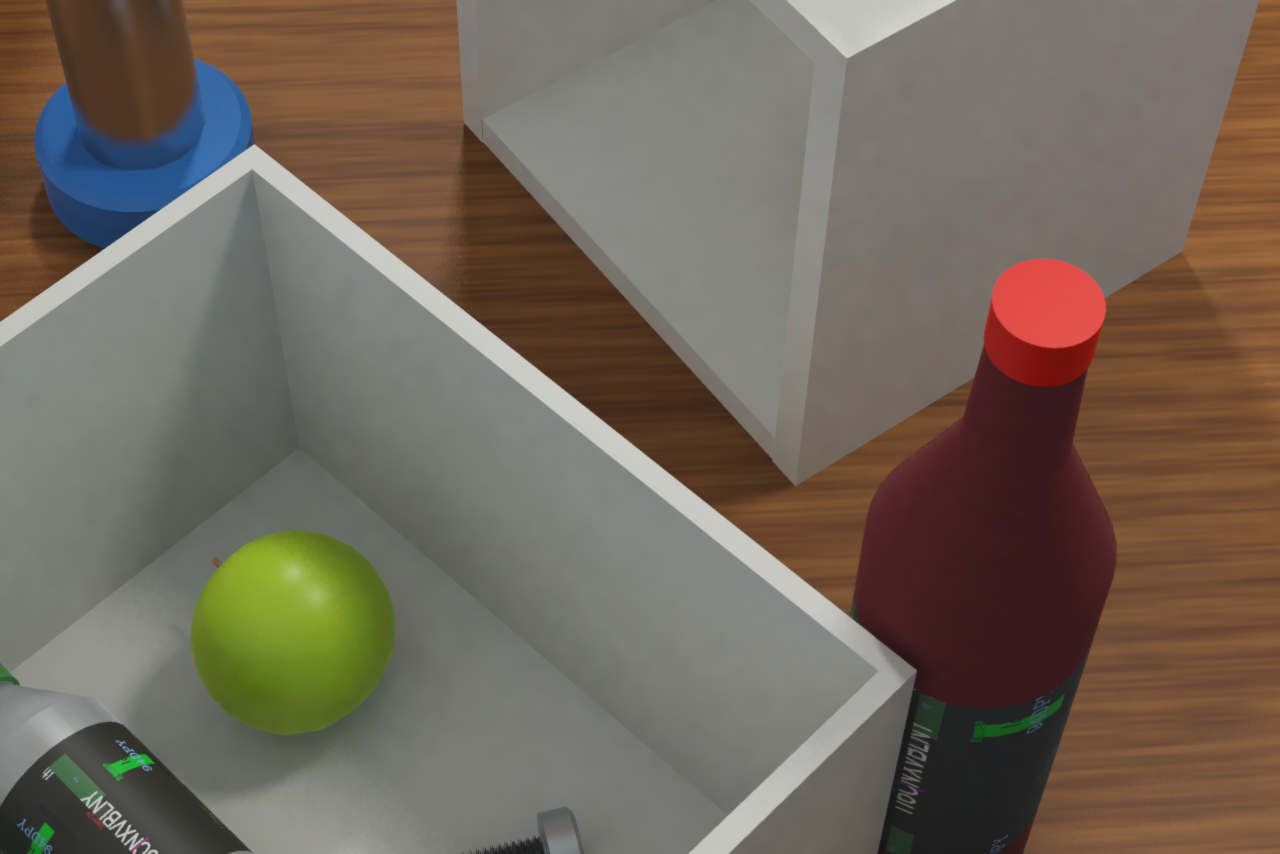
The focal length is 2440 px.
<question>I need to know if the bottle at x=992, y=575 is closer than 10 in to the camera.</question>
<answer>No.</answer>
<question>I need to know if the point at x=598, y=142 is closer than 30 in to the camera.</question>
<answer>No.</answer>
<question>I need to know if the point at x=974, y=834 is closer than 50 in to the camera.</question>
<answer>Yes.</answer>
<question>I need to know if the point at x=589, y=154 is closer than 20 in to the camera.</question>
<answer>No.</answer>
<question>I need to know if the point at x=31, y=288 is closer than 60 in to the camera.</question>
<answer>Yes.</answer>
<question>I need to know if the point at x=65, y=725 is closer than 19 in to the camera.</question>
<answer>No.</answer>
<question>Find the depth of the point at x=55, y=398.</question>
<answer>It's about 32.8 in away.</answer>
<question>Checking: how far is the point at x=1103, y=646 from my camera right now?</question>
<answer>About 36.6 in from the camera.</answer>
